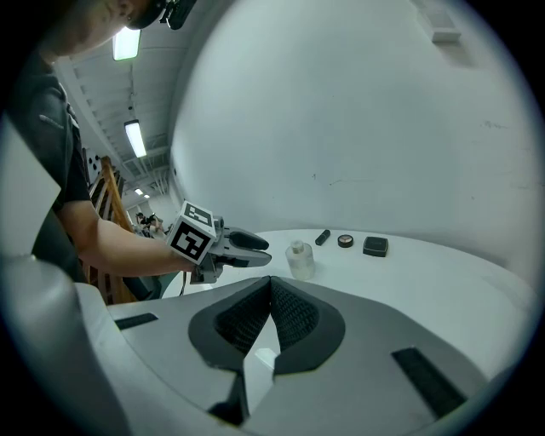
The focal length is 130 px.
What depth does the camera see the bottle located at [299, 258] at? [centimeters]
29.6
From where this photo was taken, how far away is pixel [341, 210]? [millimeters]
432
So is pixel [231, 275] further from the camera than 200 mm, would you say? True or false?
True
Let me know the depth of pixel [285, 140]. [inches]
18.1
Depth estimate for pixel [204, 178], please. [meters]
1.206
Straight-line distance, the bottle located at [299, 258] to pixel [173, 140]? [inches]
102.3
